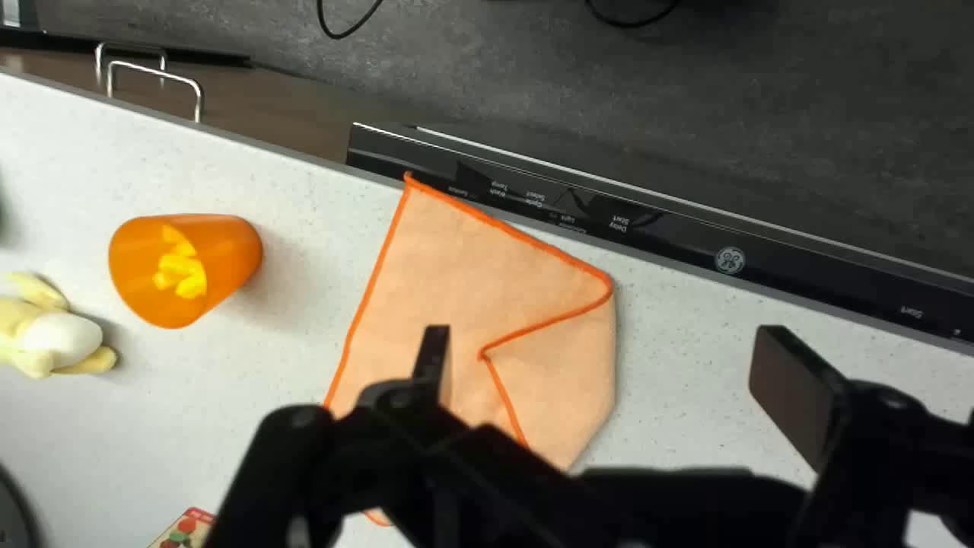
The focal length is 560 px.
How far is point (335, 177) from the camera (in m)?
0.41
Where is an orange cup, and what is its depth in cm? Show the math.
Position in the image: (221, 253)
Opposite edges: (182, 215), (190, 323)
Apparent size = √((190 − 182)² + (323 − 215)²) = 108 px
Physical size ≈ 7.5 cm
Depth = focal length × physical size / apparent size = 560 × 7.5 / 108 = 38.9 cm
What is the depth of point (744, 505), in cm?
8.8
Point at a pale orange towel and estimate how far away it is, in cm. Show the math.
Position in the image: (468, 276)
Opposite edges: (364, 293), (614, 386)
Apparent size = √((614 − 364)² + (386 − 293)²) = 267 px
Physical size ≈ 19.7 cm
Depth = focal length × physical size / apparent size = 560 × 19.7 / 267 = 41.3 cm
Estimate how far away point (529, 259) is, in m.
0.39
